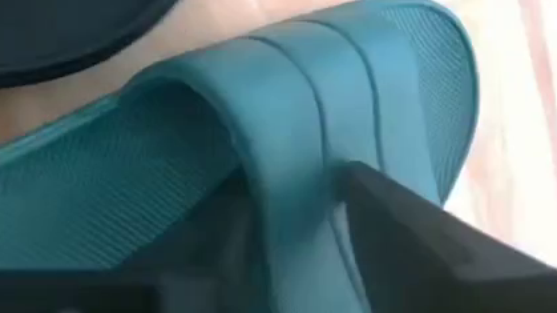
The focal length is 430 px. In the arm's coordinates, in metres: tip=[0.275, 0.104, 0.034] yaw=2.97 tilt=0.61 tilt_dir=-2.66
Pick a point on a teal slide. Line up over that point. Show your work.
Teal slide: at (342, 85)
Spot straight below the gripper: (308, 172)
Offset right in the picture ~ 0.007 m
Offset up in the picture ~ 0.022 m
Picture right, in the arm's axes = (cos(yaw), sin(yaw)) = (cos(2.97), sin(2.97)) = (-0.985, 0.171)
Picture up, in the arm's axes = (-sin(yaw), cos(yaw)) = (-0.171, -0.985)
Move = offset right * picture right + offset up * picture up = 0.007 * (-0.985, 0.171) + 0.022 * (-0.171, -0.985) = (-0.011, -0.020) m
Target = tip + move = (0.275, 0.104) + (-0.011, -0.020) = (0.264, 0.084) m
Length of the move = sqrt((-0.011)**2 + (-0.020)**2) = 0.023 m
Lined up already (within 0.02 m)? 0.023 >= 0.02, so no
